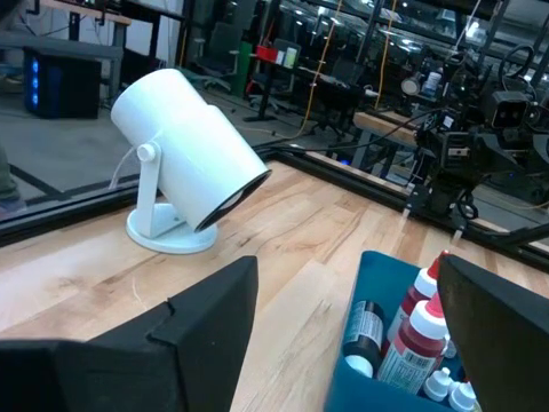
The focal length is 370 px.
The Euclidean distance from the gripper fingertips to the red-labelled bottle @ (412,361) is 0.205 metres.
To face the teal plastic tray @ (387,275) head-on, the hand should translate 0.065 metres right and 0.150 metres down.
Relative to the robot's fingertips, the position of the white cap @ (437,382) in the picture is lower.
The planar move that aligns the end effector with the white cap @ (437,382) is 0.086 metres right and 0.175 metres down.
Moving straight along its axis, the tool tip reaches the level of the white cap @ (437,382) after 0.134 metres.
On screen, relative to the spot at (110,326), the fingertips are higher.
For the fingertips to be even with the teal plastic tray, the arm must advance 0.261 metres.
